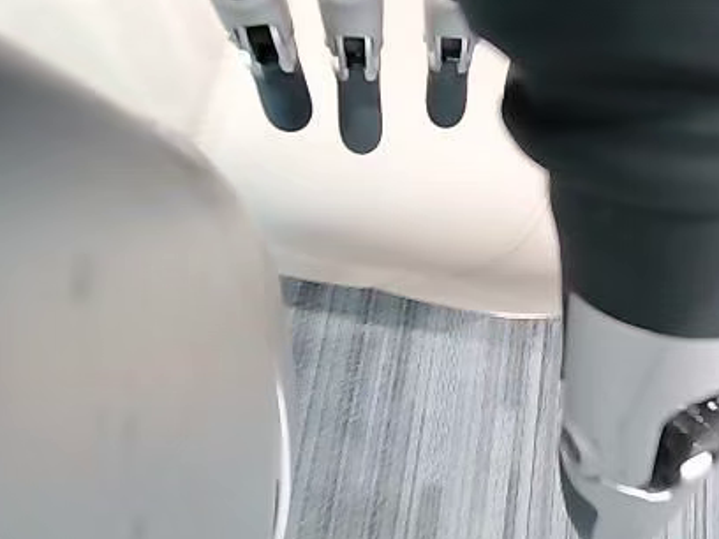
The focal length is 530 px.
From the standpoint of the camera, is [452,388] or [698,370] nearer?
[698,370]

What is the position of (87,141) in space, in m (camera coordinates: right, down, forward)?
(-0.082, -0.040, 0.179)

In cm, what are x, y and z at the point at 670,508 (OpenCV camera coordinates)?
(4.5, 3.4, 7.3)

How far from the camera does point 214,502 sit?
0.17 meters

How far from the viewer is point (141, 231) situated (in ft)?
0.59

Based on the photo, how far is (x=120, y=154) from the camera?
0.19 metres

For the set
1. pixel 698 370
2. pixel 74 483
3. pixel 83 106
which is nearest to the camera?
pixel 698 370

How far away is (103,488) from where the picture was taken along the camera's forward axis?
13.0cm

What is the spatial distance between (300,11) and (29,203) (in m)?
0.14

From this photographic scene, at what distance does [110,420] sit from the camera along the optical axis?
0.14 meters

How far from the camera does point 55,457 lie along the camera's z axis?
12.2 centimetres

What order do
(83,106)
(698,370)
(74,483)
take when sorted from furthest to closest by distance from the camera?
1. (83,106)
2. (74,483)
3. (698,370)

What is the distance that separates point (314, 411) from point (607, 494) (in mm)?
517

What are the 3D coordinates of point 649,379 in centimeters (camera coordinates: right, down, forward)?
(3.4, 1.3, 5.9)

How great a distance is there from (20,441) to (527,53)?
0.382 feet

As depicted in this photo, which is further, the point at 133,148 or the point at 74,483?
the point at 133,148

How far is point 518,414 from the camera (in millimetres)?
651

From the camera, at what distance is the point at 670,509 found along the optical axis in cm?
7.3

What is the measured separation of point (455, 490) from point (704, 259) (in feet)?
2.03

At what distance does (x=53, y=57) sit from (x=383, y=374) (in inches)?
17.85

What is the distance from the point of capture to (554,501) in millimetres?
649

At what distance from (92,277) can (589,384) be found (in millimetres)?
131

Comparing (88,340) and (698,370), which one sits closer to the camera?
(698,370)
